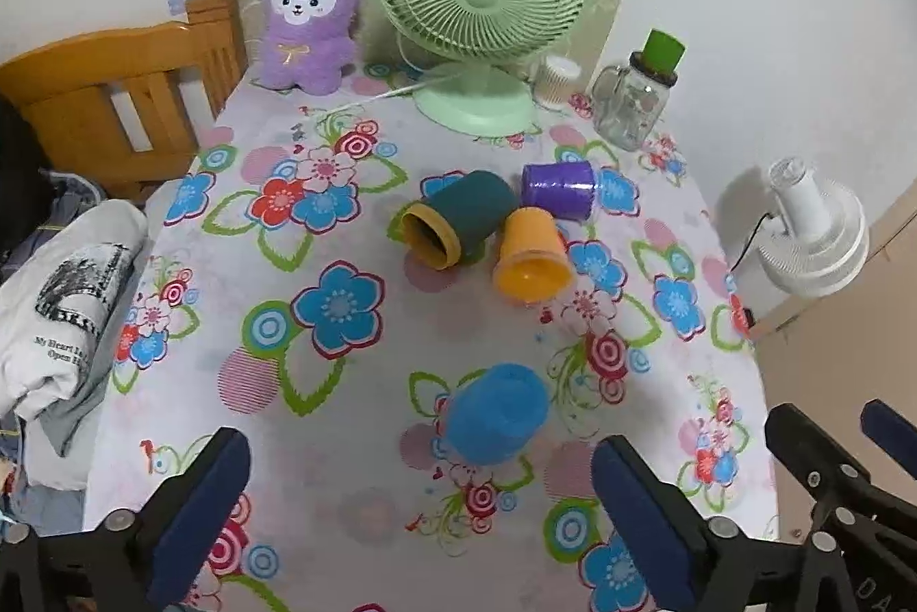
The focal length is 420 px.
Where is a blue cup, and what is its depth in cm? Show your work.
Pixel: (497, 414)
Opposite edges: (462, 383), (527, 441)
Apparent size = √((527 - 462)² + (441 - 383)²) = 87 px
Real size ≈ 6.0 cm
Distance = focal length · real size / apparent size = 420 · 6.0 / 87 = 29.0 cm
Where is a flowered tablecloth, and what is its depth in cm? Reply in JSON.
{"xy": [346, 383], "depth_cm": 34.6}
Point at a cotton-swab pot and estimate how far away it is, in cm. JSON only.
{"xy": [555, 81], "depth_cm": 51.8}
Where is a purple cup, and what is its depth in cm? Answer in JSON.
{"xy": [559, 191], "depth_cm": 41.0}
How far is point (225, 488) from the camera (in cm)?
9.1
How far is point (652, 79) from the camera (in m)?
0.427
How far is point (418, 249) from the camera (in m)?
0.412
